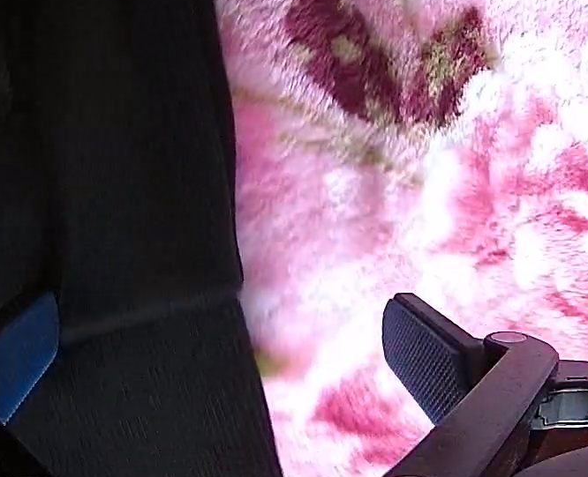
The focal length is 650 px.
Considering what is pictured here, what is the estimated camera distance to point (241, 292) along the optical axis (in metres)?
0.163

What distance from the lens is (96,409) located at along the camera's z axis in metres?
0.151

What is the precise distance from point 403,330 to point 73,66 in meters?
0.101

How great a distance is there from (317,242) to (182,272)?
0.116ft

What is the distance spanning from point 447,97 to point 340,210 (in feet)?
0.153

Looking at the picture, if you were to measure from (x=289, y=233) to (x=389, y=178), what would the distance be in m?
0.031

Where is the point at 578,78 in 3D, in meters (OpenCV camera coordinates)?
(0.094, -0.049, 0.196)

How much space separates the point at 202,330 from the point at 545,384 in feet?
0.303

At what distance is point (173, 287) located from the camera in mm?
157

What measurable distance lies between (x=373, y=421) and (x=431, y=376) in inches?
2.56

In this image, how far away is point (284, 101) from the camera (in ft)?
0.558

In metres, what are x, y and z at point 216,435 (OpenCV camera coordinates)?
(-0.018, 0.049, 0.158)

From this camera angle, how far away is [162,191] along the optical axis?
0.518 ft

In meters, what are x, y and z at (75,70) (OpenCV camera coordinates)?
(-0.054, -0.041, 0.155)

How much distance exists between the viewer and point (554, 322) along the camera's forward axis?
0.185 meters

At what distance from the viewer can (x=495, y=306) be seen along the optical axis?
181mm

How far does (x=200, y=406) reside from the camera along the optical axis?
158mm

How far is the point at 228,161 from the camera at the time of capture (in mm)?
165
